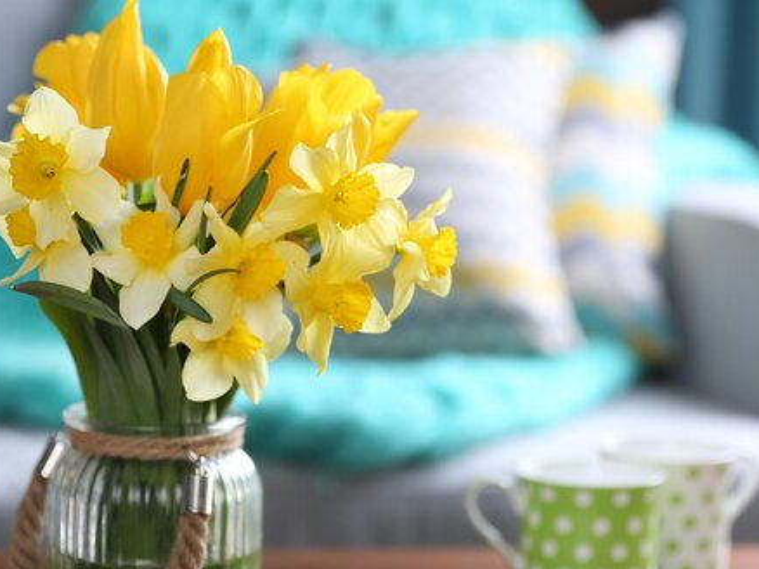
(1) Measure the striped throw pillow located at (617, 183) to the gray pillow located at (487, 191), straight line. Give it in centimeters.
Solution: 21
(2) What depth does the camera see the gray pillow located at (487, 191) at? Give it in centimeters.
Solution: 261
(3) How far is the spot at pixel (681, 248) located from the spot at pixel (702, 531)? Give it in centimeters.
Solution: 95
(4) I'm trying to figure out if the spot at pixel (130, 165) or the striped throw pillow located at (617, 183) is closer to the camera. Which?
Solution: spot at pixel (130, 165)
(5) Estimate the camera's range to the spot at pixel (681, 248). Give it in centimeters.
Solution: 276
